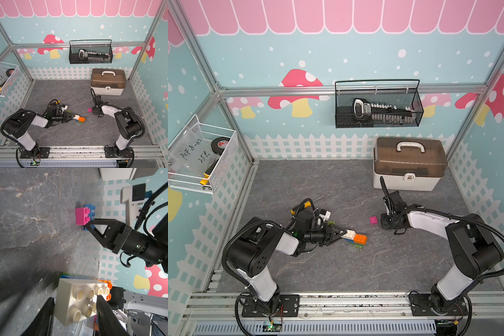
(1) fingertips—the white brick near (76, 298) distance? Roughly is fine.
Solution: 1cm
